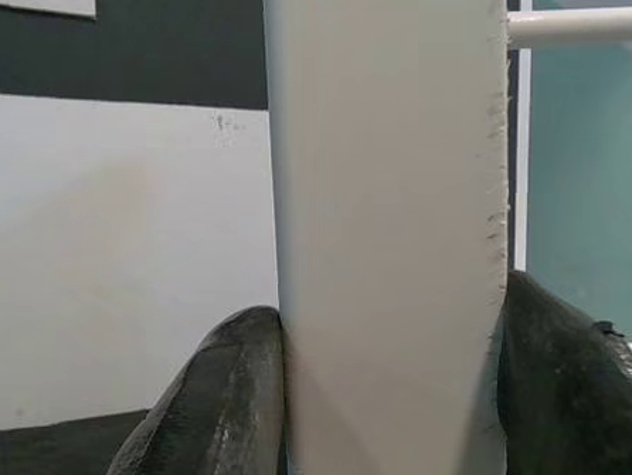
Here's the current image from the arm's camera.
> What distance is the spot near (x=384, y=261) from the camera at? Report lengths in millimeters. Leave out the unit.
89
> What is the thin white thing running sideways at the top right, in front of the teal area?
It is a smooth white rod or bar.
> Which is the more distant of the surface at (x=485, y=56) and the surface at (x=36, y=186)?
surface at (x=36, y=186)
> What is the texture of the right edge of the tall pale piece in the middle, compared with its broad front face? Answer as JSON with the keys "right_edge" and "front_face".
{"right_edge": "rough and frayed", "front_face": "smooth and plain"}
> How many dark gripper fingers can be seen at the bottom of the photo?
Two
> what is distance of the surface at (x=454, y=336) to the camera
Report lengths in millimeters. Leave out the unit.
89
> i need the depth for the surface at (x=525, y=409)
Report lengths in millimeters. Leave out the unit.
79
